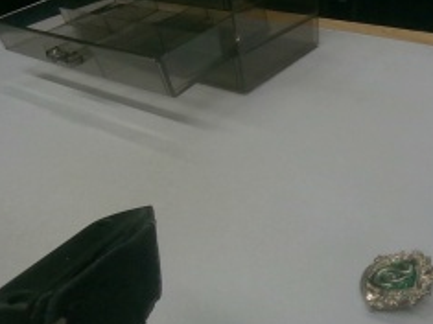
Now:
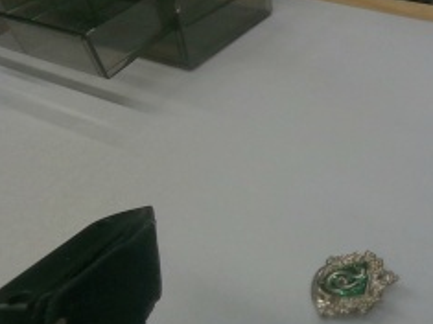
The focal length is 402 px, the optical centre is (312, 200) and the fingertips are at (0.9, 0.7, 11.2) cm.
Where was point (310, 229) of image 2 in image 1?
[358, 232]
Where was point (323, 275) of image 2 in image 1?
[372, 271]
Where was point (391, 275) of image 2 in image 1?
out of view
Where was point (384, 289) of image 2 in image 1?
[432, 283]
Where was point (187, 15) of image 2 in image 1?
[245, 44]
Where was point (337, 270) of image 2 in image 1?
[385, 267]
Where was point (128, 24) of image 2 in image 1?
[192, 53]
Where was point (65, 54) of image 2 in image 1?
[139, 77]
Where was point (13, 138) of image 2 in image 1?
[88, 150]
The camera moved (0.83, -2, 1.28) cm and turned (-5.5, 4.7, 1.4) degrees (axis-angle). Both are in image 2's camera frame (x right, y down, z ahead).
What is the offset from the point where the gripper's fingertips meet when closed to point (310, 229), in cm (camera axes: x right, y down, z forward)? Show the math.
In image 1: (358, 232)
Lens distortion: small
Corrected for the turn = (358, 232) rotated by (5.5, -4.7, -1.4) degrees = (325, 193)
Shift in y = 193 - 229 = -36 px
Pixels from centre = 193 - 200 = -7 px
Depth = (focal length × move down - pixels from centre × move ahead) / shift = (402 × (-2) - (-7) × 1.28) / (-36) = (-804 - (-8.96)) / (-36) = -795.04 / (-36) = 22.1 cm
Right of the camera = (x - centre x) × depth / focal length = (310 - 312) × 22.1 / 402 = -0.1 cm
Down from the camera = (y - centre y) × depth / focal length = (229 - 200) × 22.1 / 402 = 1.6 cm
From the fingertips = (right, down, depth) - fingertips = (-0.1, 1.6, 22.1) - (0.9, 0.7, 11.2) = (-1.0, 0.9, 10.9) cm
Is that point where the fingertips would close? no
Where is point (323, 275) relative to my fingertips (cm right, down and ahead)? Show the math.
In image 1: (372, 271)
Lens distortion: small
Corrected for the turn = (372, 271) rotated by (5.5, -4.7, -1.4) degrees = (339, 230)
Shift in y = 230 - 275 = -45 px
Pixels from centre = 230 - 200 = 30 px
Depth = (focal length × move down - pixels from centre × move ahead) / shift = (402 × (-2) - 30 × 1.28) / (-45) = (-804 - 38.4) / (-45) = -842.4 / (-45) = 18.7 cm
Right of the camera = (x - centre x) × depth / focal length = (323 - 312) × 18.7 / 402 = 0.5 cm
Down from the camera = (y - centre y) × depth / focal length = (275 - 200) × 18.7 / 402 = 3.5 cm
From the fingertips = (right, down, depth) - fingertips = (0.5, 3.5, 18.7) - (0.9, 0.7, 11.2) = (-0.4, 2.8, 7.5) cm
Is that point where the fingertips would close? no
